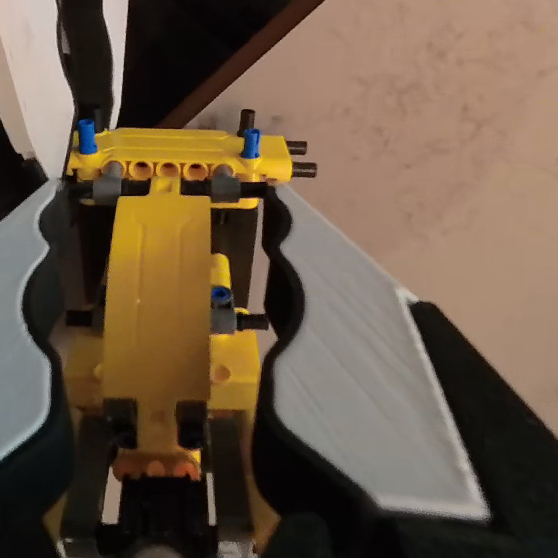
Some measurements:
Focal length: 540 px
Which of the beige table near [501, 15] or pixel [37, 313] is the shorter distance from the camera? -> pixel [37, 313]
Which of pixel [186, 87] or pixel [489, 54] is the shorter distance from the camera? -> pixel [489, 54]
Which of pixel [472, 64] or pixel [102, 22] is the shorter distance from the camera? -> pixel [102, 22]
